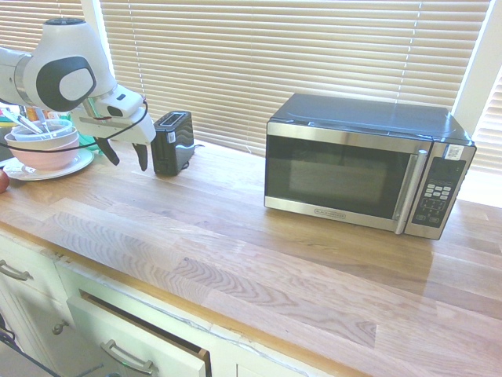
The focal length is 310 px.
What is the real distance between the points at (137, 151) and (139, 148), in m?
0.016
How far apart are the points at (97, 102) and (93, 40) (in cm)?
11.3
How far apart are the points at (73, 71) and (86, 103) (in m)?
0.102
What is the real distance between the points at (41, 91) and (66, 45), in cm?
9.4
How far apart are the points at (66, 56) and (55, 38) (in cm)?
3.3
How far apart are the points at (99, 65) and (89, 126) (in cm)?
17.3
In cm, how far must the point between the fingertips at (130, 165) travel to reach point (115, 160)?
4.1
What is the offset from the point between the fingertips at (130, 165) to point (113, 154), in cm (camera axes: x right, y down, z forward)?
-3.9, -2.7, -1.1
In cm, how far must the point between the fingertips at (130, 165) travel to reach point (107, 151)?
6.3
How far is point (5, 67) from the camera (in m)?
0.515
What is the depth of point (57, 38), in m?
0.523
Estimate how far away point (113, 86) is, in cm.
63.1
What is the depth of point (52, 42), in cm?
51.9
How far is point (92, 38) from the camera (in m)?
0.565
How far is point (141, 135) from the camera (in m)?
0.668
